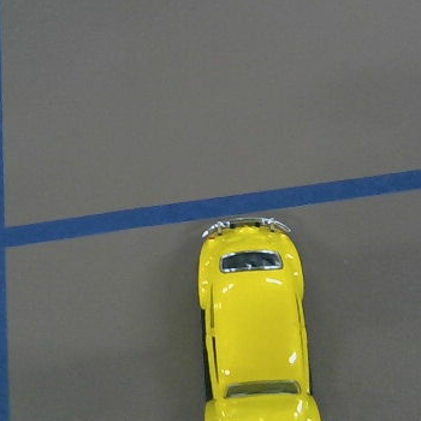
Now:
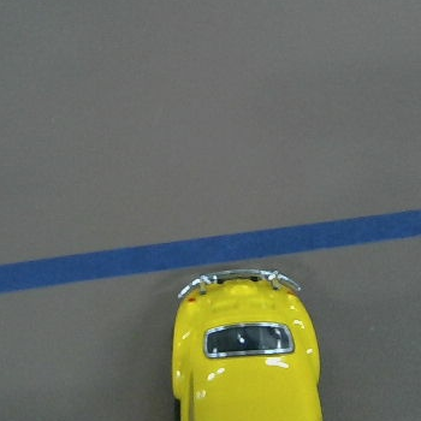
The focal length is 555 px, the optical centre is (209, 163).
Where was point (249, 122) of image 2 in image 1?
[254, 111]
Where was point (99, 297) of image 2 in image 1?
[144, 240]
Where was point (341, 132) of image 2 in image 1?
[324, 118]
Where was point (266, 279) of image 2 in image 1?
[266, 224]
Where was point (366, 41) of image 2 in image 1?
[345, 46]
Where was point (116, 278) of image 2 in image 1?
[156, 226]
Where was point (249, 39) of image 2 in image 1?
[254, 46]
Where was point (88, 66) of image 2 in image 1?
[132, 70]
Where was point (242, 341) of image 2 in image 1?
[246, 263]
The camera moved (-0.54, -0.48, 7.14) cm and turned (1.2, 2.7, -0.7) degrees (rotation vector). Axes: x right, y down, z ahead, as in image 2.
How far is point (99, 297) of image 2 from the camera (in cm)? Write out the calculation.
Same point in image 1: (144, 240)
Lens distortion: small
Without the rotation = (144, 240) rotated by (-1.2, -2.7, 0.7) degrees = (116, 251)
Shift in y = 251 - 297 = -46 px
Pixels from centre = 251 - 163 = 88 px
Depth = (focal length · move down - pixels from centre · move ahead) / shift = (555 · (-0.48) - 88 · 7.14) / (-46) = (-266.4 - 628.32) / (-46) = -894.72 / (-46) = 19.5 cm
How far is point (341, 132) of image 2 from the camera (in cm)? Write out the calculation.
Same point in image 1: (324, 118)
Lens distortion: small
Without the rotation = (324, 118) rotated by (-1.2, -2.7, 0.7) degrees = (297, 131)
Shift in x = 297 - 341 = -44 px
Pixels from centre = 297 - 209 = 88 px
Depth = (focal length · move right - pixels from centre · move ahead) / shift = (555 · (-0.54) - 88 · 7.14) / (-44) = (-299.7 - 628.32) / (-44) = -928.02 / (-44) = 21.1 cm
